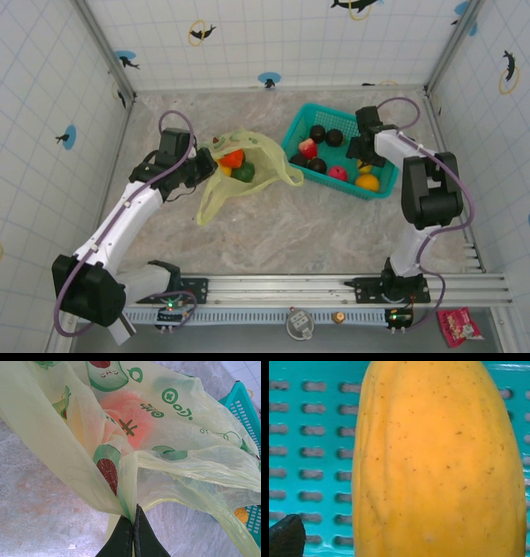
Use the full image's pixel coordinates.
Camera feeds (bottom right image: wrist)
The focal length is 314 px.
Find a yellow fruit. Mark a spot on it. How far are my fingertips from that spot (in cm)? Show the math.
Where the fingertips would meet: at (419, 530), depth ≈ 9.5 cm
Yellow fruit: at (437, 480), depth ≈ 7.4 cm
Ahead = object depth - fingertip depth = 7.4 - 9.5 = -2.1 cm
Right of the fingertips ≈ 0.4 cm
Down from the fingertips ≈ -2.0 cm
Distance = sqrt(ahead^2 + right^2 + down^2) = sqrt((-2.1)^2 + 0.4^2 + (-2.0)^2) = 2.9 cm
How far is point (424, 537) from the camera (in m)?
0.073
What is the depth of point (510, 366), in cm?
12.8
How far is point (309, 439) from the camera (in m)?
0.128
